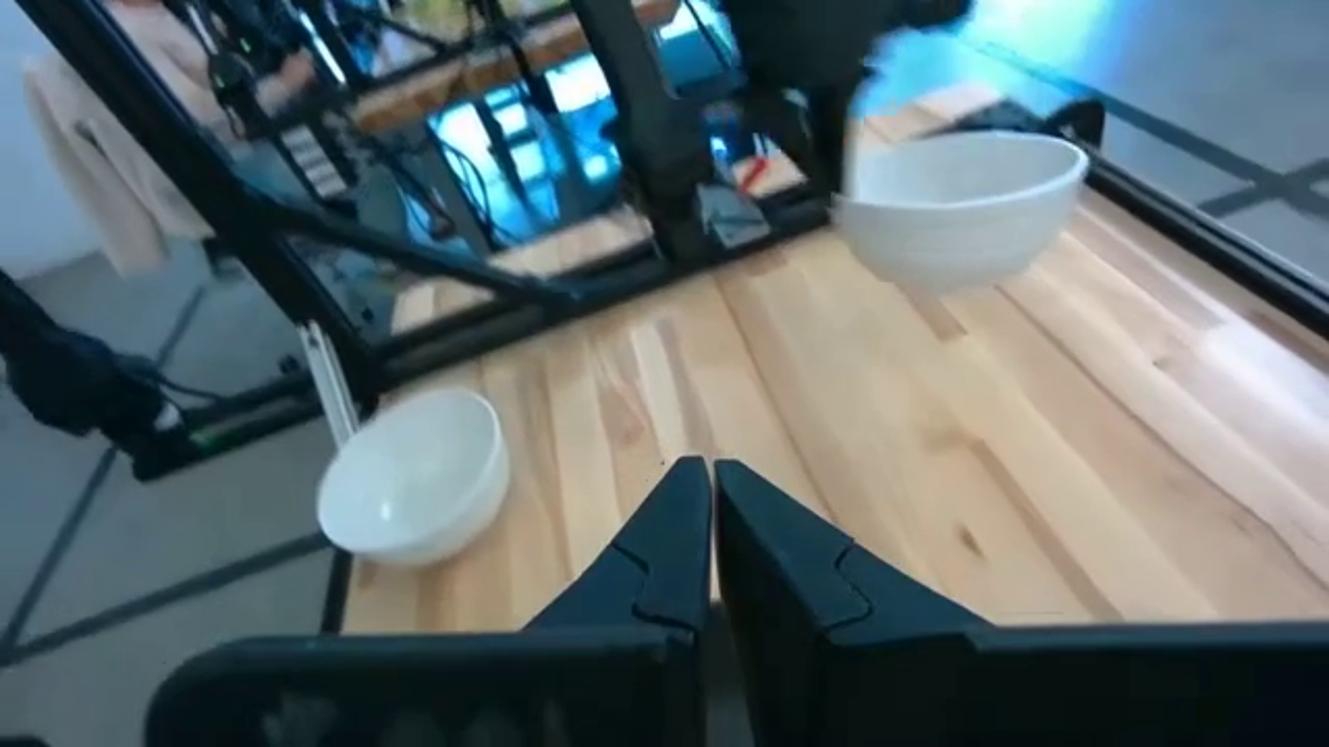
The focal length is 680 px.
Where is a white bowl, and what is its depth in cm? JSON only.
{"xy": [412, 488], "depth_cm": 56.1}
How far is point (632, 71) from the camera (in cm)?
57.0
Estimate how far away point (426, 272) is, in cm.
64.0
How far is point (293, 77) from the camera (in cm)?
161.2
